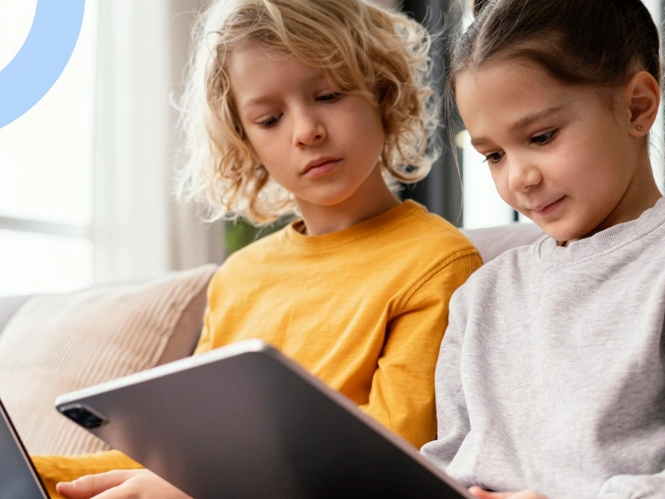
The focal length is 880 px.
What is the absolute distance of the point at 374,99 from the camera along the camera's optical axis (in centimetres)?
131

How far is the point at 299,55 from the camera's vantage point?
1.23 meters

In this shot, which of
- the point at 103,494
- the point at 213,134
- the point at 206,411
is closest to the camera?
the point at 206,411

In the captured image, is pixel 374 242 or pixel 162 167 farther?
pixel 162 167

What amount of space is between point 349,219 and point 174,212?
82.6 inches

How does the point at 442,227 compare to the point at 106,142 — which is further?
the point at 106,142

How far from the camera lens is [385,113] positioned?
1.38 metres

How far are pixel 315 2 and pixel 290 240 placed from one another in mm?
370

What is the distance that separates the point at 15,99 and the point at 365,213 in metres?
2.02

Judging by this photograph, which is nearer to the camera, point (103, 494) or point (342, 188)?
point (103, 494)

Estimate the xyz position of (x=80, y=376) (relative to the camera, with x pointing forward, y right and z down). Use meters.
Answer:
(1.48, -0.42, 0.21)

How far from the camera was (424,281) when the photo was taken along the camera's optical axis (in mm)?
1142

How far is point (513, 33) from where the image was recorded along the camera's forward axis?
93 centimetres

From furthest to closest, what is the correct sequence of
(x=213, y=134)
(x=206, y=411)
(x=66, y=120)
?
(x=66, y=120)
(x=213, y=134)
(x=206, y=411)

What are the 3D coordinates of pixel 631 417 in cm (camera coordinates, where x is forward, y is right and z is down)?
(80, 28, 15)

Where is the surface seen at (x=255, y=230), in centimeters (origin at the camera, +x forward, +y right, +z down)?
(335, -29, -7)

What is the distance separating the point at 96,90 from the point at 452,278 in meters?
2.55

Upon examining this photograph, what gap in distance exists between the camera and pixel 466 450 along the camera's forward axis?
905 millimetres

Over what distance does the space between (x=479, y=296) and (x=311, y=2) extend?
573 mm

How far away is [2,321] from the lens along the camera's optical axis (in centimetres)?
184

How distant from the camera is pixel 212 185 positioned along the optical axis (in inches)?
61.8

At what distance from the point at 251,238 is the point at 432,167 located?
0.95 meters

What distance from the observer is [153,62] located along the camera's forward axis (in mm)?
3345
